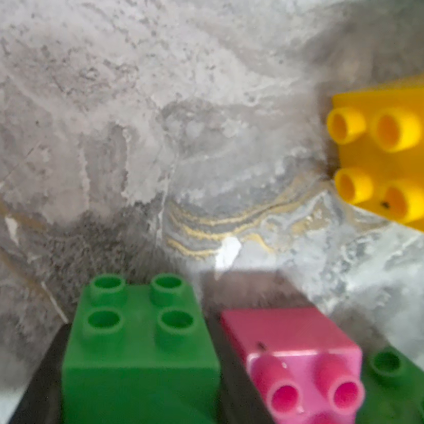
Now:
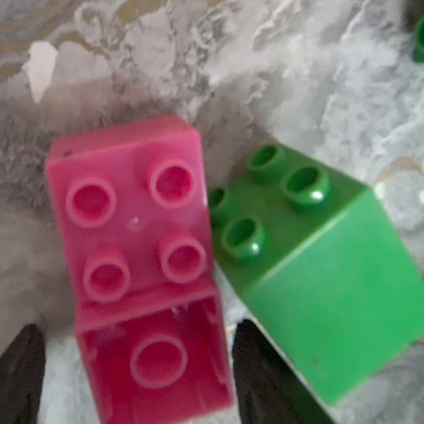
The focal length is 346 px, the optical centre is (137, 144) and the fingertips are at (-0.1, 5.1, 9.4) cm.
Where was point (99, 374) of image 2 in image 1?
out of view
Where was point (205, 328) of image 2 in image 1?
out of view
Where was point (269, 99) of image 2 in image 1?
[389, 309]
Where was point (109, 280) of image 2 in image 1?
out of view
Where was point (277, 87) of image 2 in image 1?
[396, 300]
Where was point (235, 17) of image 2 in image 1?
[374, 243]
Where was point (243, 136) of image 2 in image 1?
[364, 334]
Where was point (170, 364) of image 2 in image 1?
out of view
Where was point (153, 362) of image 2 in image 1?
out of view
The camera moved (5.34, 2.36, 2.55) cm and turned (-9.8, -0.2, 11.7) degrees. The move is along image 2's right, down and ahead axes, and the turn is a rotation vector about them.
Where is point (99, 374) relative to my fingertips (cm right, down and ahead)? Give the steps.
Match in image 1: out of view, so can't triangulate
Depth by eye ≈ 7.6 cm
Right of the camera ≈ -0.8 cm
Down from the camera ≈ 4.7 cm
Offset = (right, down, depth) − fingertips = (-0.8, 4.7, 7.6) − (-0.1, 5.1, 9.4) = (-0.7, -0.4, -1.8) cm
Would the fingertips close on that exact spot? maybe
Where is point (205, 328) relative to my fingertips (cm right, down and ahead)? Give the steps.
Match in image 1: out of view, so can't triangulate
Depth by eye ≈ 7.8 cm
Right of the camera ≈ 1.5 cm
Down from the camera ≈ 3.9 cm
Offset = (right, down, depth) − fingertips = (1.5, 3.9, 7.8) − (-0.1, 5.1, 9.4) = (1.6, -1.2, -1.6) cm
Would the fingertips close on that exact spot? no
